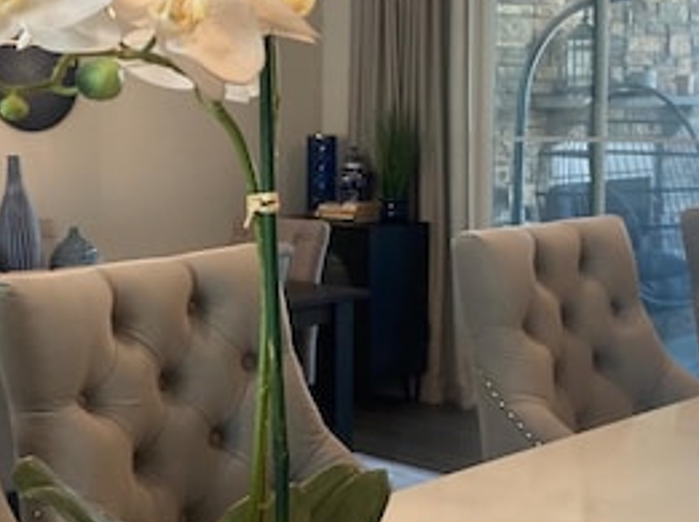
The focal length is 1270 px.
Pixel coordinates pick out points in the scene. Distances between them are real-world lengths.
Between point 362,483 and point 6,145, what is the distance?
4.35 metres

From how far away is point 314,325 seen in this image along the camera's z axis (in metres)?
3.56

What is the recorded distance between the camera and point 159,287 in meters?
1.70

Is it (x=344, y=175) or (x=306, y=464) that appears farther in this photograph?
(x=344, y=175)

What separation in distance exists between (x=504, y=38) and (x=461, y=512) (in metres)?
4.41

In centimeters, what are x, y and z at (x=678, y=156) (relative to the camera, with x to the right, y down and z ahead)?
(131, -42, 518)

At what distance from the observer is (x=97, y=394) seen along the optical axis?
1.62m

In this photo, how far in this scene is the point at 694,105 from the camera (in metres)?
5.09

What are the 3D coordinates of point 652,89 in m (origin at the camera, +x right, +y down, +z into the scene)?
(1.22, -0.69, 5.22)

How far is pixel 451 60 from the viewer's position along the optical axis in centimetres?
553

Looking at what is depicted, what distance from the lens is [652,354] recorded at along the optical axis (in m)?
2.36

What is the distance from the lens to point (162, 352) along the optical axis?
5.53 ft

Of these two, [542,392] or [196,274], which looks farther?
[542,392]

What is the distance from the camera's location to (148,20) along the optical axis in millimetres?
584

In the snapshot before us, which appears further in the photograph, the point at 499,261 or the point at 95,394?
the point at 499,261

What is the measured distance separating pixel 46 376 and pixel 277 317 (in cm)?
97

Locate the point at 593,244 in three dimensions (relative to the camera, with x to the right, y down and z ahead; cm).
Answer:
(44, -3, 235)

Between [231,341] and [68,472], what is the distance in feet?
1.01

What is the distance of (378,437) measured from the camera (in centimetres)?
497

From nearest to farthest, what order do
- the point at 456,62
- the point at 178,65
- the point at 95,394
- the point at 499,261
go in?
the point at 178,65
the point at 95,394
the point at 499,261
the point at 456,62

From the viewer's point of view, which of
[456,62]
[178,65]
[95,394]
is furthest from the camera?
[456,62]

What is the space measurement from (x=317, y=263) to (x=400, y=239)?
1576mm

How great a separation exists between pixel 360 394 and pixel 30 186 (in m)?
1.69
